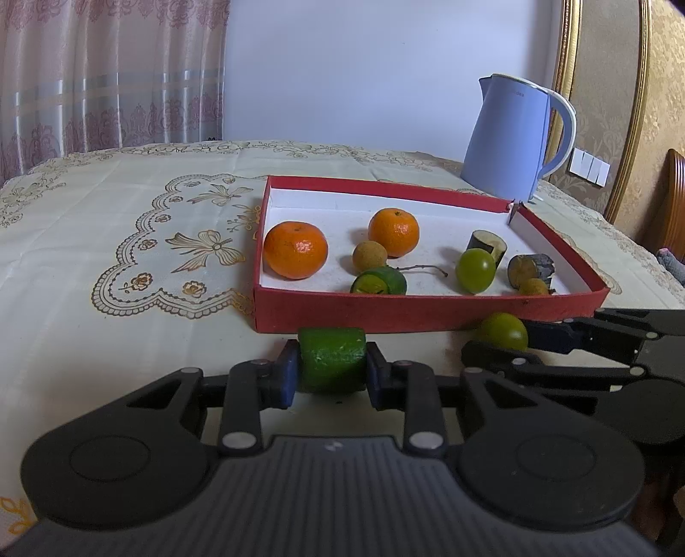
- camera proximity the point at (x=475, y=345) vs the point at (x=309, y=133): the point at (x=475, y=345)
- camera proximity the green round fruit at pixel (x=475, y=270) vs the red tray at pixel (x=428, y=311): the red tray
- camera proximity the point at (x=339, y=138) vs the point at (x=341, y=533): the point at (x=341, y=533)
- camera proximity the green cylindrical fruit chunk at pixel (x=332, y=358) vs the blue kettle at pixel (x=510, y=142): the green cylindrical fruit chunk
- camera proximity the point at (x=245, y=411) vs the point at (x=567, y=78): the point at (x=245, y=411)
